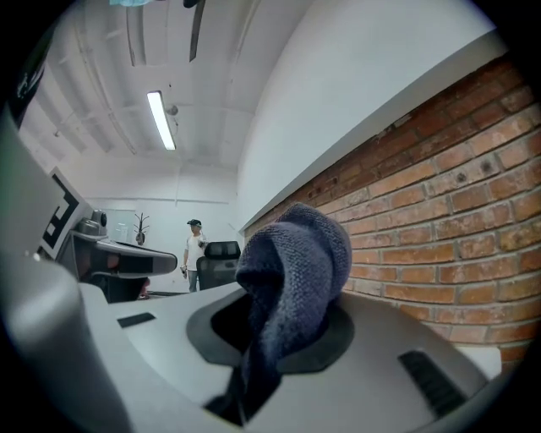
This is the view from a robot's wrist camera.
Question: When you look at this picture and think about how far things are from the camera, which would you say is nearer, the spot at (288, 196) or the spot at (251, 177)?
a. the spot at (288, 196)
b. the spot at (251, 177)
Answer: a

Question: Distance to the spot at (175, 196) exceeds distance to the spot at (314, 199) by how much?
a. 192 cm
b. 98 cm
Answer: a

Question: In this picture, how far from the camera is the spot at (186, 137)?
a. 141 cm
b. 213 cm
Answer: b

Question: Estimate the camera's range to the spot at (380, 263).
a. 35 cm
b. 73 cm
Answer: a

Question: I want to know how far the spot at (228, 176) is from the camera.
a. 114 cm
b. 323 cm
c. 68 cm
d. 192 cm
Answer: b

